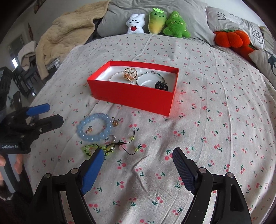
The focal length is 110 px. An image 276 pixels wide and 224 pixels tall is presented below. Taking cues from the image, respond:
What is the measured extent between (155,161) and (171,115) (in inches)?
3.47

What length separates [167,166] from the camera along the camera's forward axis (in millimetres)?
142

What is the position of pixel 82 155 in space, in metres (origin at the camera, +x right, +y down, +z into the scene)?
(-0.097, 0.060, 0.160)

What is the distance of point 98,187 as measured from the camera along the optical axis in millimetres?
127

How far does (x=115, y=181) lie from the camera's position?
0.13 meters

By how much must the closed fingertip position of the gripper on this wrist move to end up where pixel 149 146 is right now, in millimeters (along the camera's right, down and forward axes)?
(16, 3, 35)

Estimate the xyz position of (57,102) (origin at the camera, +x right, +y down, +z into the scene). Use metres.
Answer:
(-0.247, -0.056, 0.251)

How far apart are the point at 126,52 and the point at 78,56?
346 millimetres

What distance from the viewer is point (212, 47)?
32.4cm

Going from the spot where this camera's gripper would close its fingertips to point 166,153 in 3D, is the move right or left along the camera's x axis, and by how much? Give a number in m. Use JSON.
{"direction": "right", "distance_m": 0.041}

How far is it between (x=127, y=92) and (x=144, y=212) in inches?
7.51

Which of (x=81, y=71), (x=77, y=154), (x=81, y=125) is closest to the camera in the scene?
(x=77, y=154)

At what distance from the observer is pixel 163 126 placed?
0.599ft

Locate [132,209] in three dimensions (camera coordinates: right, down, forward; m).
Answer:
(-0.008, 0.115, 0.103)

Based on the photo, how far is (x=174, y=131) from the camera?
0.17m

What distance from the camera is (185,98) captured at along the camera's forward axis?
21.3 cm

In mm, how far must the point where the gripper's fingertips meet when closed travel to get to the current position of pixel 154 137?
52

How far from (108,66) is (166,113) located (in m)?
0.19

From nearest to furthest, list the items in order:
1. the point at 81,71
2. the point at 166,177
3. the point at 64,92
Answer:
the point at 166,177, the point at 64,92, the point at 81,71

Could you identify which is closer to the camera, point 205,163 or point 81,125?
point 205,163

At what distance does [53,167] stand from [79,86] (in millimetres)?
231

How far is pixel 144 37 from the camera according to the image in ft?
1.26

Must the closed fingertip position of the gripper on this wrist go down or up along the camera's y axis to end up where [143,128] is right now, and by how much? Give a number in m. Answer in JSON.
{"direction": "up", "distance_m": 0.024}

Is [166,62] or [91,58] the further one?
[91,58]

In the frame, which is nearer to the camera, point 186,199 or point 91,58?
point 186,199

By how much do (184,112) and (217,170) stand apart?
12.4 centimetres

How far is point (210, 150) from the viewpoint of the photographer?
5.64 inches
